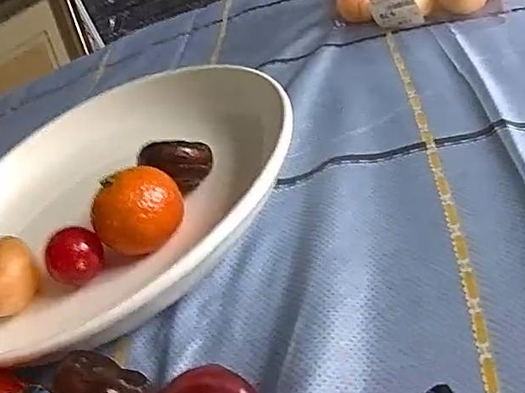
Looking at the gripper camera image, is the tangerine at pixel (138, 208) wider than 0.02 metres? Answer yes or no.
yes
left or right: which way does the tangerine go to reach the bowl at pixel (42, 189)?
left
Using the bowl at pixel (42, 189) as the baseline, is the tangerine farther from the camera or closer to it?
closer
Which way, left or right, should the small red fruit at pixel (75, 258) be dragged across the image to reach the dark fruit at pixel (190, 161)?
right
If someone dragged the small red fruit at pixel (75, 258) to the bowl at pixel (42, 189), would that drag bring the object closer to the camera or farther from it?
farther
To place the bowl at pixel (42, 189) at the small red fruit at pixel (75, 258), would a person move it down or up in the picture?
down
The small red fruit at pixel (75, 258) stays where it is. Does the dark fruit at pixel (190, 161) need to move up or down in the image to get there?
down
